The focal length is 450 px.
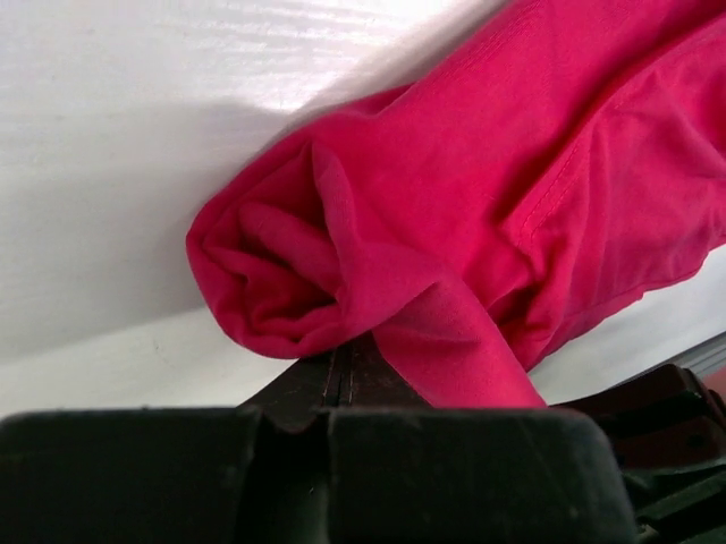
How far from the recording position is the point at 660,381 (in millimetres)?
215

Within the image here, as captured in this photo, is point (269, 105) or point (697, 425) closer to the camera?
point (269, 105)

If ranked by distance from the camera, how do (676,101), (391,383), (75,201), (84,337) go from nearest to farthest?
(391,383), (75,201), (84,337), (676,101)

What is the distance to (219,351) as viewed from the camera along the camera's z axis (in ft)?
0.536

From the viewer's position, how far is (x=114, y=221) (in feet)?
0.392

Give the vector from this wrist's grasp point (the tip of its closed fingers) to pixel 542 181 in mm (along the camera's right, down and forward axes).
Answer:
(73, -53, 18)

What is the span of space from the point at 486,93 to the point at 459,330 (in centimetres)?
7.6

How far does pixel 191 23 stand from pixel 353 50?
0.143 feet

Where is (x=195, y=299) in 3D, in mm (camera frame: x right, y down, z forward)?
(-56, 7, 146)

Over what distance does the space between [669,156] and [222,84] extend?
0.194 m

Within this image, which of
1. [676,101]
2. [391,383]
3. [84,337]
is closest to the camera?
[391,383]

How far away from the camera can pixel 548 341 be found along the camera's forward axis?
0.718ft

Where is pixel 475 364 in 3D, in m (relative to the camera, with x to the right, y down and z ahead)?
(0.036, 0.028, 0.147)

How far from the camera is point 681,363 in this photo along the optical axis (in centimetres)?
50.1

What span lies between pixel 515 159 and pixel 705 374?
608 mm

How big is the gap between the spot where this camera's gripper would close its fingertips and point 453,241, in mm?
52

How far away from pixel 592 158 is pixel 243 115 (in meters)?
0.135

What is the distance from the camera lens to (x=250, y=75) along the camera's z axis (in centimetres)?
11.5

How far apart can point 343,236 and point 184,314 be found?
6.4 centimetres

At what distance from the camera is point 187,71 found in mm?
108

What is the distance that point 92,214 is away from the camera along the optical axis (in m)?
0.116

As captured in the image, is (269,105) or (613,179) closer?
(269,105)

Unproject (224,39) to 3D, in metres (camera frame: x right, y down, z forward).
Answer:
(-0.035, -0.059, 0.108)

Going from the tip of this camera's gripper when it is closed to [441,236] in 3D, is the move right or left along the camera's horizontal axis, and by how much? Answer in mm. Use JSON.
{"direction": "right", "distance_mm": 34}

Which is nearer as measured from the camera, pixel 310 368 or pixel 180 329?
pixel 310 368

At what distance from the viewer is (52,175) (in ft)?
0.349

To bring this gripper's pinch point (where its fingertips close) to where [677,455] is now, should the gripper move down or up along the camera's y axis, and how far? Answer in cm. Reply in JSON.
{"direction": "down", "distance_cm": 5.9}
